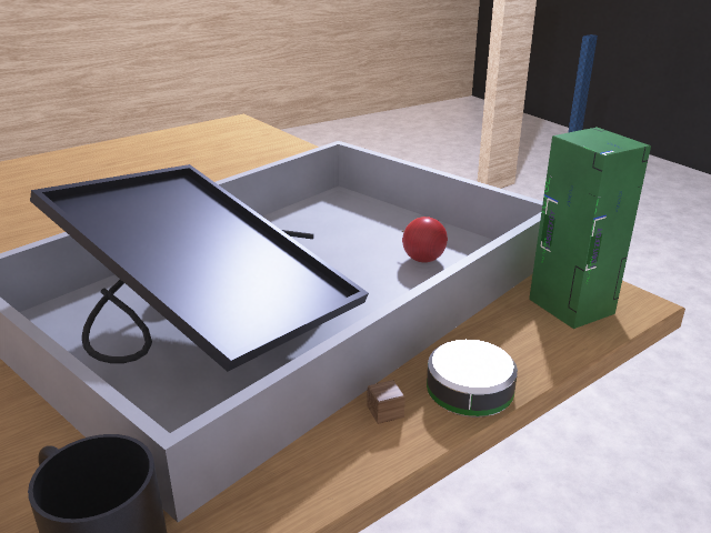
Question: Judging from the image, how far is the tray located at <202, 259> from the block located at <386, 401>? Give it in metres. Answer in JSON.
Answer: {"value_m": 0.234}

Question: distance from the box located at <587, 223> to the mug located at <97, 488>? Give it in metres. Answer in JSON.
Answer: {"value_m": 0.524}

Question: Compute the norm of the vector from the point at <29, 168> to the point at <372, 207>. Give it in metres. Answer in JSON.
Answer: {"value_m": 0.631}

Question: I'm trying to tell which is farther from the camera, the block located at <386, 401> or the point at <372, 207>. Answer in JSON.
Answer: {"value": "point at <372, 207>"}

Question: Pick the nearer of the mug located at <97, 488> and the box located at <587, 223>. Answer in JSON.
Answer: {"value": "mug"}

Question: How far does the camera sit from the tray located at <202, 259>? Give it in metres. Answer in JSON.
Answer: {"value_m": 0.695}

